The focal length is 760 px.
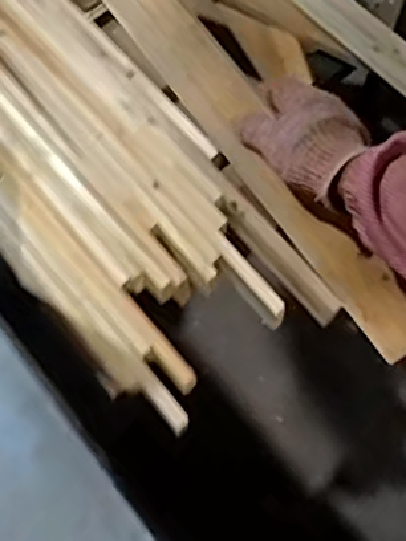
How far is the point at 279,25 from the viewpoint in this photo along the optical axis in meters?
0.93

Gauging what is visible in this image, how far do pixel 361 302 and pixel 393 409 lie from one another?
0.62 m

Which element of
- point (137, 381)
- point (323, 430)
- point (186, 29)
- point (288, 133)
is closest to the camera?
point (288, 133)

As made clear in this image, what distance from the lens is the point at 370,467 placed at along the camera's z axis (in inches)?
47.90

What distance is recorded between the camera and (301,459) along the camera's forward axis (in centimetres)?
122.1

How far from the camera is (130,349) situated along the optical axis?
76.2cm

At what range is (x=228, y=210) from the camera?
0.82 meters

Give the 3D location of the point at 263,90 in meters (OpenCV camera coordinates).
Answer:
(0.052, -0.157, 0.660)

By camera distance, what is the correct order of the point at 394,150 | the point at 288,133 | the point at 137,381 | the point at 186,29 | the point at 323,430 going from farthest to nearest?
the point at 323,430
the point at 137,381
the point at 186,29
the point at 288,133
the point at 394,150

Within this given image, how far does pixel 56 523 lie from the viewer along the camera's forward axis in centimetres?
53.8

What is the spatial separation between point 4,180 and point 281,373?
60.0cm

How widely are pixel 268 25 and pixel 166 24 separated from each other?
27.8cm

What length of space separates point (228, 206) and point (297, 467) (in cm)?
56.5

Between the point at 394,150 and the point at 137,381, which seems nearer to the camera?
the point at 394,150

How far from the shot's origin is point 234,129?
2.188 feet

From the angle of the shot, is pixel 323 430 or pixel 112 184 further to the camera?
pixel 323 430

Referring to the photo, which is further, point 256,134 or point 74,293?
point 74,293

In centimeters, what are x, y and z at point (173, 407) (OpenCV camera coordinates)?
(-3.0, 13.4, 75.2)

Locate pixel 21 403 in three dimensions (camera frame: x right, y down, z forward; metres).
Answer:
(-0.136, 0.100, 0.565)

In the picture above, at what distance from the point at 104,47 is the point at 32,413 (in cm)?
48.4

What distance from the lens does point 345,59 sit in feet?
3.00

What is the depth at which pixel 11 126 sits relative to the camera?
0.84 m

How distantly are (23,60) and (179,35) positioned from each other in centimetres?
26.6
